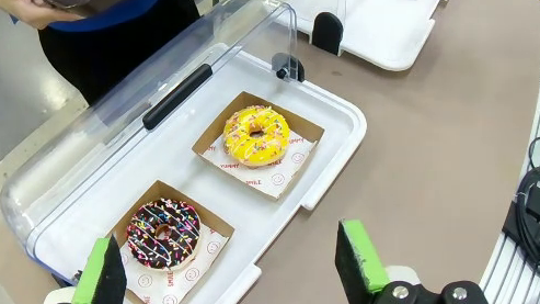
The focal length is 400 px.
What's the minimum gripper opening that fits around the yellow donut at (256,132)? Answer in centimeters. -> Close to 8.9 cm.
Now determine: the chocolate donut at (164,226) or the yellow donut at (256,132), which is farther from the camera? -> It's the yellow donut.
